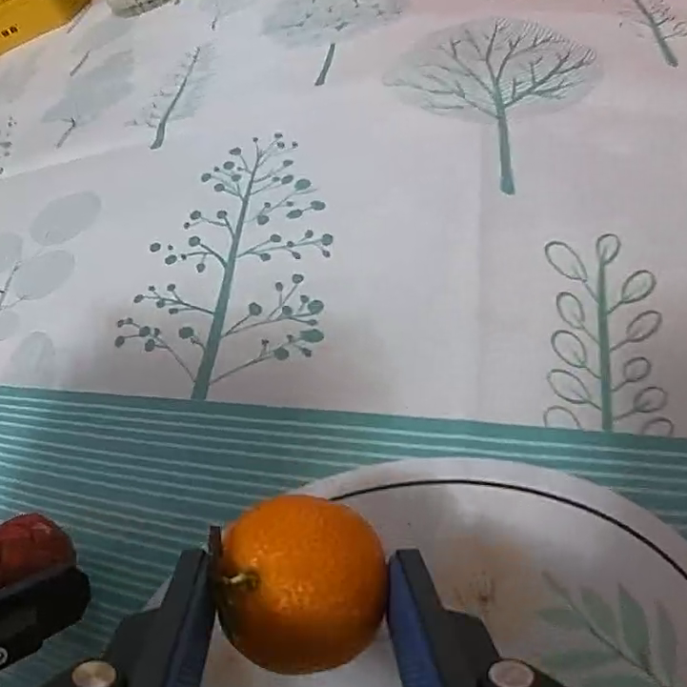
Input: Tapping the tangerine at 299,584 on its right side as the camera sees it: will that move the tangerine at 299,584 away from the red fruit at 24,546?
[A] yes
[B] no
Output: [B] no
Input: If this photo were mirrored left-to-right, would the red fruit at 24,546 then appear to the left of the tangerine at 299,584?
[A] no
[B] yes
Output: [A] no
